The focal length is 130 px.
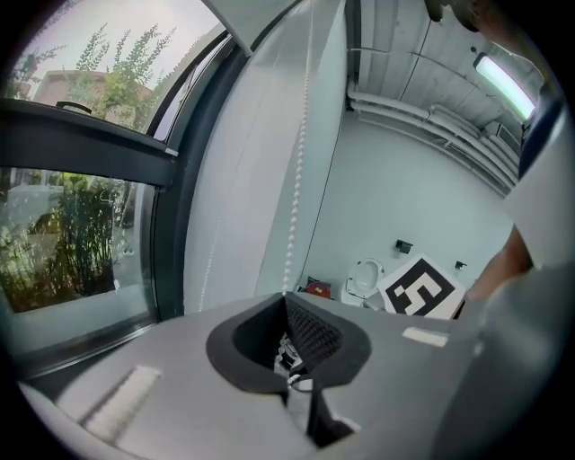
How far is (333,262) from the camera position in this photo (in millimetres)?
1618

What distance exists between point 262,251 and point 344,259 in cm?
160.4

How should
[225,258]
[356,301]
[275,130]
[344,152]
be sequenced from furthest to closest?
[344,152] → [356,301] → [225,258] → [275,130]

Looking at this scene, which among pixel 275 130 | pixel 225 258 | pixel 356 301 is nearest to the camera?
pixel 275 130

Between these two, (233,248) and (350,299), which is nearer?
(233,248)

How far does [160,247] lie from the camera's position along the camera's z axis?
0.990 ft

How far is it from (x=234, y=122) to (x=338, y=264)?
1709mm

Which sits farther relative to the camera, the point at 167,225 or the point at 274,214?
the point at 167,225

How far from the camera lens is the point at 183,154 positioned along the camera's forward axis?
255 mm

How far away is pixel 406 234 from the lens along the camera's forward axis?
4.597ft

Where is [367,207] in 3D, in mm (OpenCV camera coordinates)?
(1039, -263, 1522)

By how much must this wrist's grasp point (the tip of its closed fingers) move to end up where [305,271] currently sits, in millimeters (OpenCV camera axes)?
(270, 510, 1580)

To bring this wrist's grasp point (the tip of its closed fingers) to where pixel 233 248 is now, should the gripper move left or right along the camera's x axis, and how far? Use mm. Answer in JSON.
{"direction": "left", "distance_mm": 109}

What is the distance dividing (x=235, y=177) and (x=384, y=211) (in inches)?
71.76

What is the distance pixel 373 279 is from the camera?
4.087 feet

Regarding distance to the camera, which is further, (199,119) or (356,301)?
(356,301)

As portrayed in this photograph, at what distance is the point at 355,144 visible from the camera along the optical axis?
152.4cm

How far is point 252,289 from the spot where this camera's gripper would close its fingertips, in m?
0.164

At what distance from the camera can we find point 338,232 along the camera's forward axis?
1610mm

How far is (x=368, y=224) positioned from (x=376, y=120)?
1.458m

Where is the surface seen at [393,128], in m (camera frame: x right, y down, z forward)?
(1.505, -1.377, 1.321)

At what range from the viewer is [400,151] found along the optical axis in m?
1.369

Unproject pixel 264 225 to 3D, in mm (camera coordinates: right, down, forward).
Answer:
(-34, -5, 232)

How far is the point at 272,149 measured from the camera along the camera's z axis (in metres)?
0.224

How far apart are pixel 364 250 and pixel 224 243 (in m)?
1.707

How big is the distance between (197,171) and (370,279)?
164.5cm

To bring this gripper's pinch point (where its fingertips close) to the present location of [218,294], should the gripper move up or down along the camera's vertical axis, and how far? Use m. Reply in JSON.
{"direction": "down", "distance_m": 0.100}
